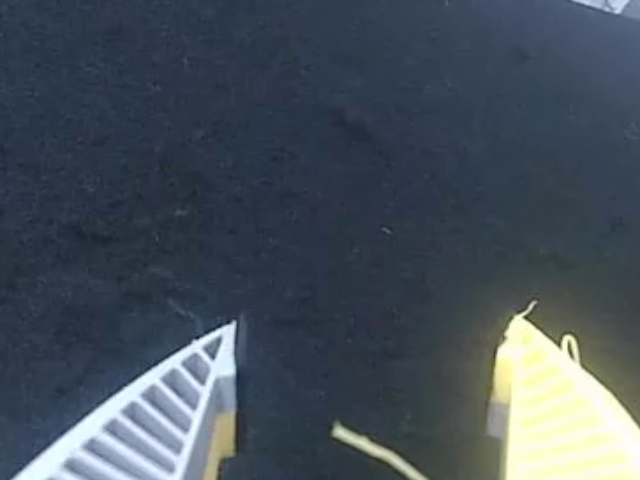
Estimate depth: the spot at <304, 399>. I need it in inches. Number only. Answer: 8.9
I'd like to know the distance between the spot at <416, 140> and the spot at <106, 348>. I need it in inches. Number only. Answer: 6.1
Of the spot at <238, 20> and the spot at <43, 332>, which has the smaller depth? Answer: spot at <43, 332>
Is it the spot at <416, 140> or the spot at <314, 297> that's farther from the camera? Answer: spot at <416, 140>
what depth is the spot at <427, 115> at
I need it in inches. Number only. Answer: 13.0
